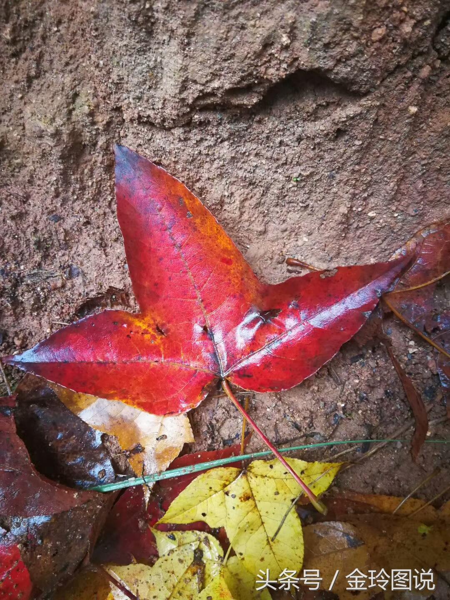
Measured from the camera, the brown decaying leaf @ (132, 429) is 13.2 centimetres away.
